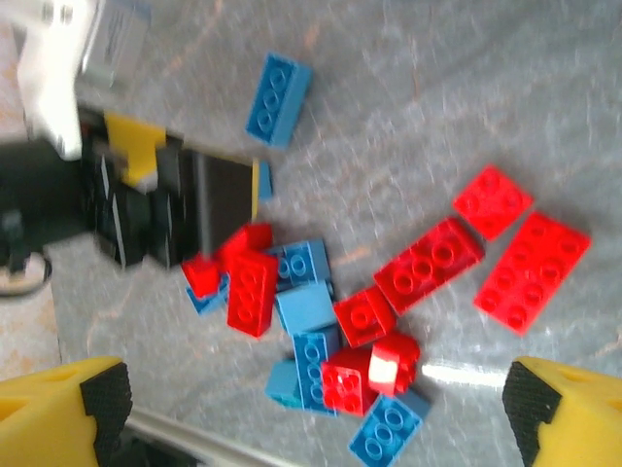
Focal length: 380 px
Input: Please, the length of the red lego at pixel (x=545, y=250) (centimetres)? Answer in JSON.
Output: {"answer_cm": 6}
Input: Distance from camera: which is greater, the blue brick at pixel (x=286, y=78) or the red lego at pixel (x=545, y=250)? Answer in JSON.
Output: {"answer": "blue brick"}
Input: Length of the blue brick at pixel (x=286, y=78) (centimetres)? Answer in JSON.
Output: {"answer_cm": 6}
Input: I'm wondering how far the blue brick at pixel (x=286, y=78) is from the red lego at pixel (x=545, y=250). [centimetres] Answer in JSON.
Output: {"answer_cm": 21}
Input: Find the true width of the blue brick at pixel (x=286, y=78). [centimetres] Answer in JSON.
Output: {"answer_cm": 4}
